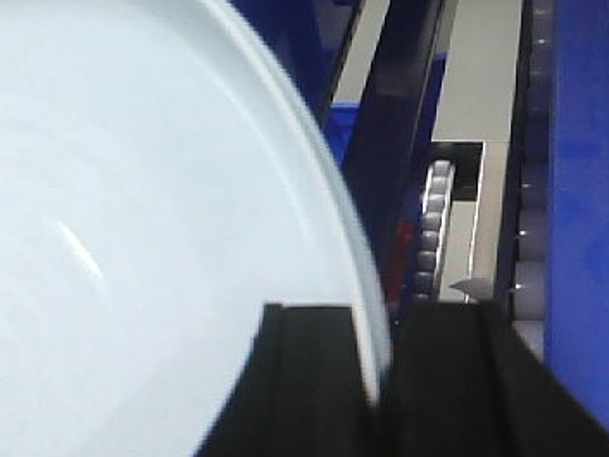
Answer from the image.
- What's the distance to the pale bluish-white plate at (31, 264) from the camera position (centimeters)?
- about 17.2 centimeters
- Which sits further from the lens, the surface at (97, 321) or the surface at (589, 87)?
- the surface at (589, 87)
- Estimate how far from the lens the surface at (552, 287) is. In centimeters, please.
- about 20.9 centimeters
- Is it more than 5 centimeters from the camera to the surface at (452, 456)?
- yes
